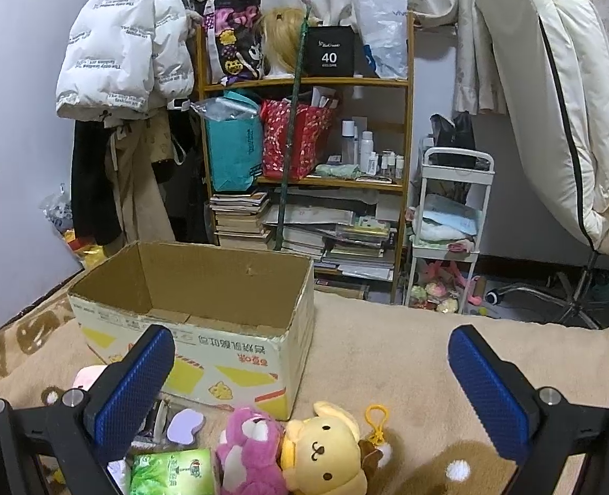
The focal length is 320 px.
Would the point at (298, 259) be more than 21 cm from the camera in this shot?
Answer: Yes
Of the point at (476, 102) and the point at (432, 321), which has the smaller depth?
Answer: The point at (432, 321) is the nearer one.
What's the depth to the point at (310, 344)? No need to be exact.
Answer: Roughly 38 cm from the viewpoint.
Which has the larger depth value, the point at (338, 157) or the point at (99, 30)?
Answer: the point at (338, 157)
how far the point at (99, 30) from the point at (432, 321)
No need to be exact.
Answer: Close to 104 cm.
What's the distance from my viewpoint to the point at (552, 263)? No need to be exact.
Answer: Somewhere near 113 cm.
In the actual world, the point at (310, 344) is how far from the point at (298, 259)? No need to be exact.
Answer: Approximately 11 cm.
